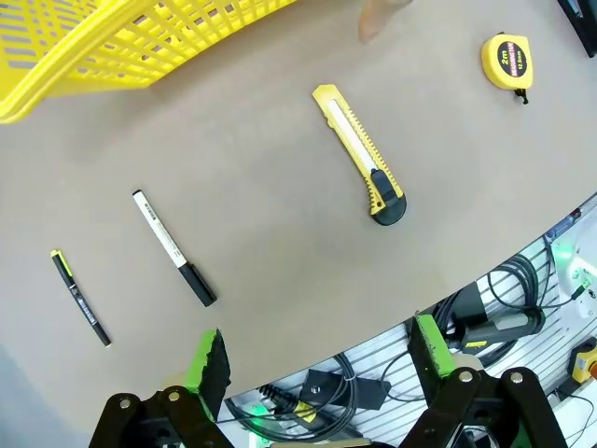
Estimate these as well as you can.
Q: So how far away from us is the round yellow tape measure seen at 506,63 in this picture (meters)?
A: Depth: 0.27 m.
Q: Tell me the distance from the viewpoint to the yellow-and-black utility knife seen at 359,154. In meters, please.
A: I'd estimate 0.31 m.
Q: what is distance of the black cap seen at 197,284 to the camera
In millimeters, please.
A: That's 328 mm.
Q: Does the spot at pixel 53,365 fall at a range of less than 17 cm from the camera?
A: No.
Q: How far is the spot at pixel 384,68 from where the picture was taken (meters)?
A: The depth is 0.29 m.
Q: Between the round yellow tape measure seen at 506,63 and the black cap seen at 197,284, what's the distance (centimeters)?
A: Around 39 cm, point to point.
